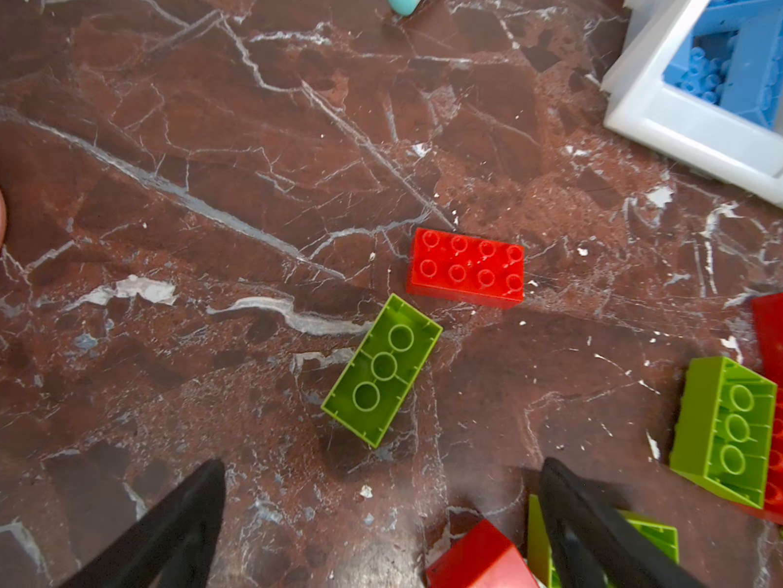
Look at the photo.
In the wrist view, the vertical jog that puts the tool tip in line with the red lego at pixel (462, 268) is 1.9 centimetres up.
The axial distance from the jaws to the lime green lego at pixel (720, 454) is 5.4 centimetres.
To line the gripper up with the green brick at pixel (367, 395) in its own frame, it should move 0.5 centimetres left and 2.7 centimetres down.
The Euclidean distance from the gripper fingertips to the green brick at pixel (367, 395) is 6.9 centimetres.
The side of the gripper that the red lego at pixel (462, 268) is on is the right.
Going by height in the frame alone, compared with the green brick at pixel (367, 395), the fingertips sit lower.
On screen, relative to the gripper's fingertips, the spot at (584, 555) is lower.
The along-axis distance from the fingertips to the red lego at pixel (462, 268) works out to 10.3 centimetres.
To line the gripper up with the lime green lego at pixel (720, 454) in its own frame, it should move 17.8 centimetres right and 5.9 centimetres down.
